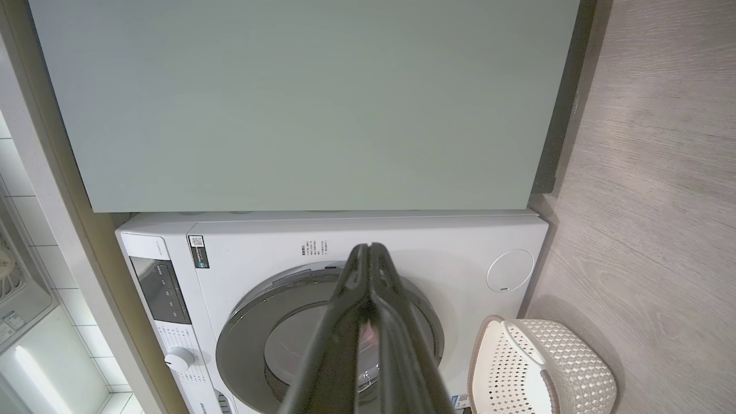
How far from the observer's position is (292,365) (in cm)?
70.0

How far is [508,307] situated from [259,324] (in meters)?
0.589

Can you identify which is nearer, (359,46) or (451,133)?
(359,46)

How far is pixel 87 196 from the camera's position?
0.477 m

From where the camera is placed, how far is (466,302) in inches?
26.40

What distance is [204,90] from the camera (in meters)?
0.428

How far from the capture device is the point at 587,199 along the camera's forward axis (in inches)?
21.90

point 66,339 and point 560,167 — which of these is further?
point 66,339

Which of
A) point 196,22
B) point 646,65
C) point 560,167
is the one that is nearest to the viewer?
point 196,22

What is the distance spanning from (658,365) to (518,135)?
0.447 m

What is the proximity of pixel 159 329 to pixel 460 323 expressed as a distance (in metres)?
0.696

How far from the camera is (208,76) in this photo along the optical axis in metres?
0.422

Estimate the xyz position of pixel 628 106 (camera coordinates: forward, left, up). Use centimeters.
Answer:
(46.8, -44.9, 21.9)

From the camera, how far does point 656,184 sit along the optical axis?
428 millimetres

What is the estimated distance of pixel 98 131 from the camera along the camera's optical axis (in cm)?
42.5

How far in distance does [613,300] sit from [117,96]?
90.3 centimetres

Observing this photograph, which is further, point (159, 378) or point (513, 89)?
point (159, 378)

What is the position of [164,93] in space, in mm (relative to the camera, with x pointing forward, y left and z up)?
(420, 316, 214)

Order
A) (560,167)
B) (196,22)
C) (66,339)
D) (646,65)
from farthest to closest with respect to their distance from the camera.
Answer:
(66,339) > (560,167) > (646,65) > (196,22)

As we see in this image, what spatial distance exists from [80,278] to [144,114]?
1.122ft

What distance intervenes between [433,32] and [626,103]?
360mm

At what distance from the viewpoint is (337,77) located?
451 mm

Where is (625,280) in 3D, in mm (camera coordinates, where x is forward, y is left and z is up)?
(480, -450, -86)
